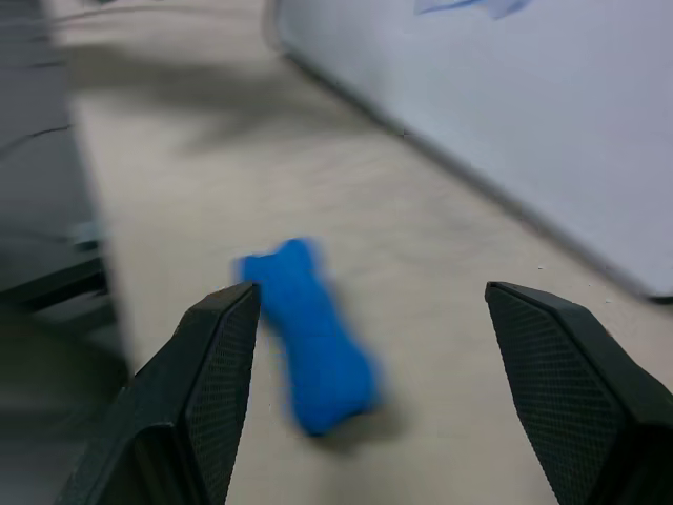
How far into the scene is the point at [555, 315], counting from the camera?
7.6 centimetres
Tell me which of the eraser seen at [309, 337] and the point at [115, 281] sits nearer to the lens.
The eraser seen at [309, 337]
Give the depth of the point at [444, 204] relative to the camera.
22.1 centimetres
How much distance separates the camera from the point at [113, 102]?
25.4 centimetres
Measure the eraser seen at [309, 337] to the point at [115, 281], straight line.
9.1 centimetres
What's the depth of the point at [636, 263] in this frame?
18.8 centimetres
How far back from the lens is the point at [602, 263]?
19.9 centimetres
